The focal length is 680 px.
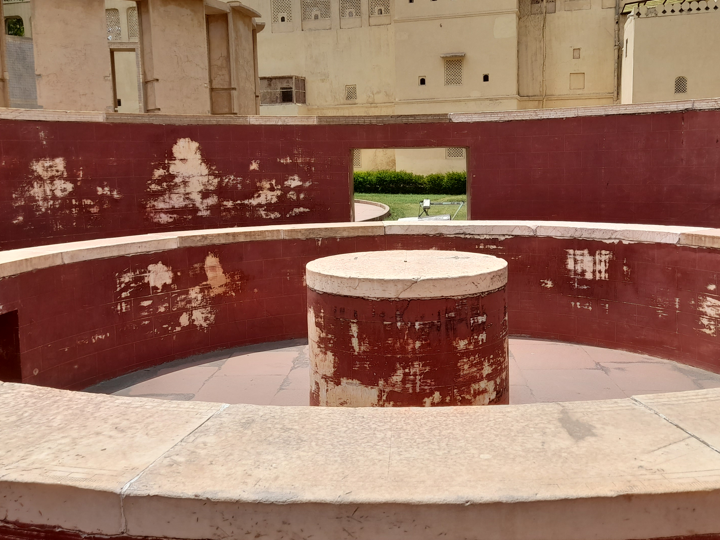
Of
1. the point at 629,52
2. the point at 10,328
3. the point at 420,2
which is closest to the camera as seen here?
the point at 10,328

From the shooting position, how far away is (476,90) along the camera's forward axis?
2620cm

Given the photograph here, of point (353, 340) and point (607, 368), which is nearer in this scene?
point (353, 340)

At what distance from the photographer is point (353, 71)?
28.5 m

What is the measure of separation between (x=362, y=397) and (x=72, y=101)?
911cm

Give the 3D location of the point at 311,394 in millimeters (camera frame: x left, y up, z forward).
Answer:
(410, -1058, 5877)

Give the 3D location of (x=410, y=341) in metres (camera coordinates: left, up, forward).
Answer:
(-0.39, -0.55, 5.24)

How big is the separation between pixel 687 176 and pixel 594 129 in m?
1.34

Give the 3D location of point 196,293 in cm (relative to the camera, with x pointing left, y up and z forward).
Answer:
(189, -26, 796)

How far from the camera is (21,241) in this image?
8171mm

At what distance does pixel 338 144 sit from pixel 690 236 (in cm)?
496

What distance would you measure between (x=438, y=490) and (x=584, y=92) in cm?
2671

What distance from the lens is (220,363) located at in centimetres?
774

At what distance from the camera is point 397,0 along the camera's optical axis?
26.7m

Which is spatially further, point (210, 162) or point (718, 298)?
point (210, 162)

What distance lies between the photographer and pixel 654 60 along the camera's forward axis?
62.7 feet

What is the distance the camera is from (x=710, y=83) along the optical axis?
18.8m

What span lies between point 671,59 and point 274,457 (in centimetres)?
2035

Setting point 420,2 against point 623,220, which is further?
point 420,2

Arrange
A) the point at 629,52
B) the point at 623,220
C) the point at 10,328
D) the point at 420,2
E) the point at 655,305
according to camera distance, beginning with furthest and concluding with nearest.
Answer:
the point at 420,2, the point at 629,52, the point at 623,220, the point at 655,305, the point at 10,328

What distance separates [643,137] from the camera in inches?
345

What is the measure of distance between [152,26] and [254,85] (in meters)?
3.29

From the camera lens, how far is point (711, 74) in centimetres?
1874
